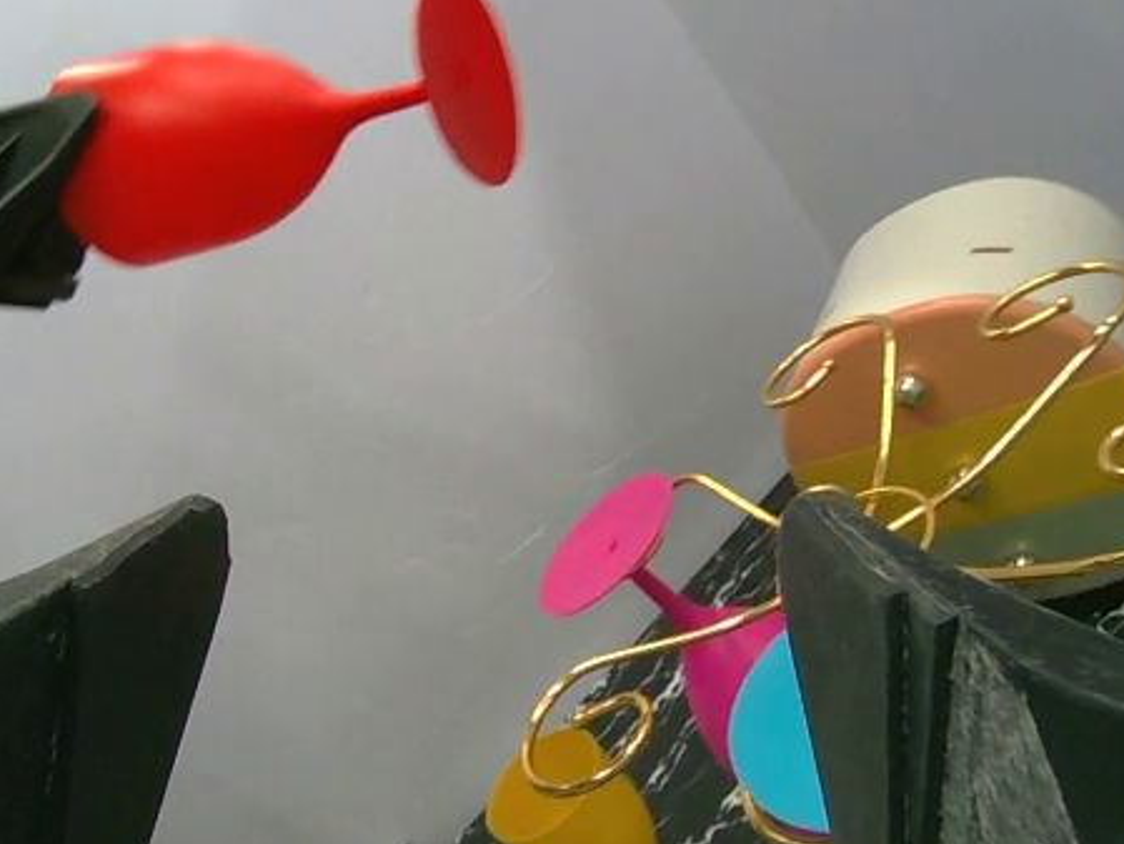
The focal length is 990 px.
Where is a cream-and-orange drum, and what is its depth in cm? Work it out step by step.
Pixel: (934, 266)
Opposite edges: (951, 187), (1002, 565)
Span in the image = √((1002 − 951)² + (565 − 187)²) = 381 px
True span ≈ 25.2 cm
Distance = focal length × true span / span in the image = 990 × 25.2 / 381 = 65.5 cm
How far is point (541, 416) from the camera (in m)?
0.945
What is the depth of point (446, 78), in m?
0.332
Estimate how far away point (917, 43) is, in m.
0.813
